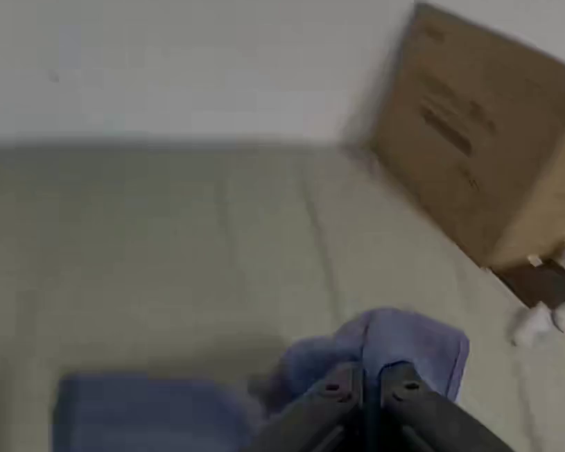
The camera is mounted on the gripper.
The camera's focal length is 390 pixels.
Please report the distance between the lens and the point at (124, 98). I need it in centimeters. about 91.6 cm
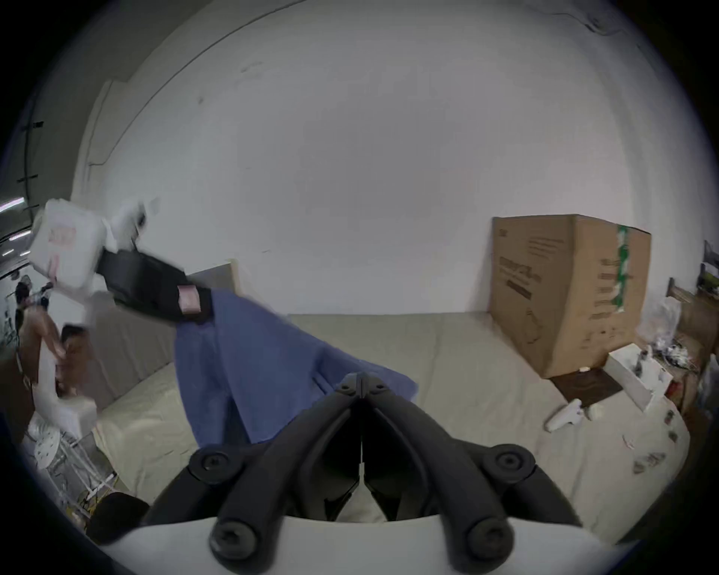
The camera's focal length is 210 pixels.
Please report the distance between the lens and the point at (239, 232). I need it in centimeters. about 120.9 cm
